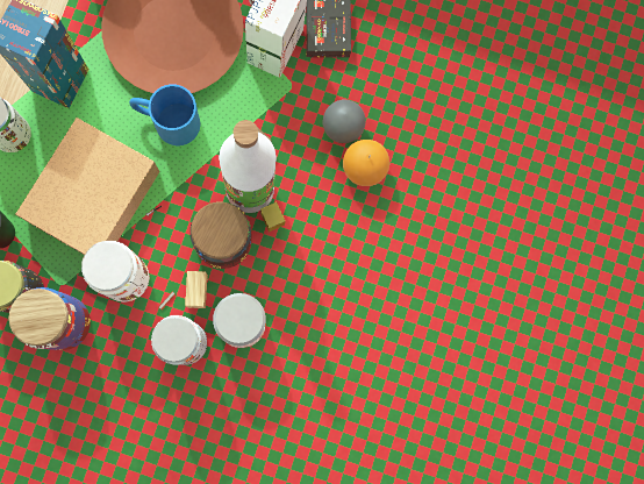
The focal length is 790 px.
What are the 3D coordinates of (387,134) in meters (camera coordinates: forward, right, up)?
(1.268, 0.104, 0.171)

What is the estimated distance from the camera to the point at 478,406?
121.0 centimetres

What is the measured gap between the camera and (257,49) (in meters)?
1.196

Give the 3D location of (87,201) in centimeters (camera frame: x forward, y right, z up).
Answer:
(115.2, -34.7, 5.9)

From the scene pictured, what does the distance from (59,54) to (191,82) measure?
0.211 m

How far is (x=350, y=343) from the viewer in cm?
121.1

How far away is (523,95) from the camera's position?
4.248 ft

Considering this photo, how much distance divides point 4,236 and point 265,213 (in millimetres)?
388

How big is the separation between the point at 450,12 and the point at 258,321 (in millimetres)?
608

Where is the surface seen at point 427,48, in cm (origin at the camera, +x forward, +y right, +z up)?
(129.6, 17.0, 31.3)

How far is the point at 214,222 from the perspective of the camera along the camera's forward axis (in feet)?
3.693

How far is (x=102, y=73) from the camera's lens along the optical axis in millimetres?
1249

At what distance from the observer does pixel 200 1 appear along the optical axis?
4.181ft

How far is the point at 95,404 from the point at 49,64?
0.501m

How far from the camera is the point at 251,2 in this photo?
4.144 ft

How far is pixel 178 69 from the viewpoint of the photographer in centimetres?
125.5

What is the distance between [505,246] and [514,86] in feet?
0.857
